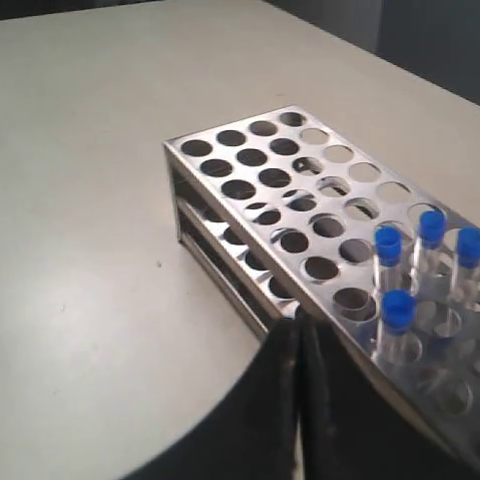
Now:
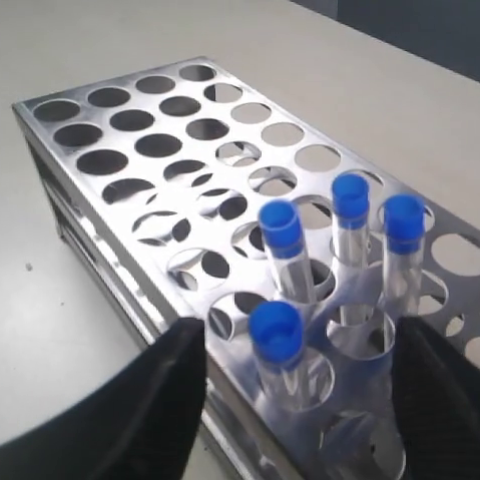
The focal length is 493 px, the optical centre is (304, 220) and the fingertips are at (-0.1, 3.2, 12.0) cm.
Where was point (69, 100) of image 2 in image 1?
[203, 139]
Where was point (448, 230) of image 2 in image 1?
out of view
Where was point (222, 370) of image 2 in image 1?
[348, 336]
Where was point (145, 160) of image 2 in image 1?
[268, 189]
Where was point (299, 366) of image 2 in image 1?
[406, 334]
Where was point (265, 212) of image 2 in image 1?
[378, 234]
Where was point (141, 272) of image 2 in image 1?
[282, 271]
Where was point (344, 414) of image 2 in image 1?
[429, 370]
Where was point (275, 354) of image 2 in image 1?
[395, 323]
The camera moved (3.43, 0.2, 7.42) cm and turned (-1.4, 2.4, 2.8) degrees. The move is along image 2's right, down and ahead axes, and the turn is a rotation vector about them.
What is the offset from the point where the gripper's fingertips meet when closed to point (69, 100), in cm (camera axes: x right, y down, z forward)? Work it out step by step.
In image 1: (203, 139)
Lens distortion: small
Corrected for the turn = (203, 139) rotated by (1.4, -2.4, -2.8) degrees = (177, 131)
Parallax in x = 177 − 69 = 108 px
Pixels from centre = 177 − 304 = -127 px
Depth = (focal length × move right − pixels from centre × move ahead) / parallax = (493 × 3.43 − (-127) × 7.42) / 108 = (1690.99 − (-942.34)) / 108 = 2633.33 / 108 = 24.4 cm
Right of the camera = (x − centre x) × depth / focal length = (69 − 304) × 24.4 / 493 = -11.6 cm
Down from the camera = (y − centre y) × depth / focal length = (100 − 220) × 24.4 / 493 = -5.9 cm
Offset = (right, down, depth) − fingertips = (-11.6, -5.9, 24.4) − (-0.1, 3.2, 12.0) = (-11.5, -9.1, 12.4) cm
Is that point where the fingertips would close? no
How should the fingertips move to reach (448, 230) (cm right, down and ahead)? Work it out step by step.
In image 1: out of view, so can't triangulate
Estimated depth ≈ 18.9 cm
Right of the camera = (x − centre x) × depth / focal length = (448 − 304) × 18.9 / 493 = 5.5 cm
Down from the camera = (y − centre y) × depth / focal length = (230 − 220) × 18.9 / 493 = 0.4 cm
Offset = (right, down, depth) − fingertips = (5.5, 0.4, 18.9) − (-0.1, 3.2, 12.0) = (5.6, -2.8, 6.9) cm
Is that point where the fingertips would close? no
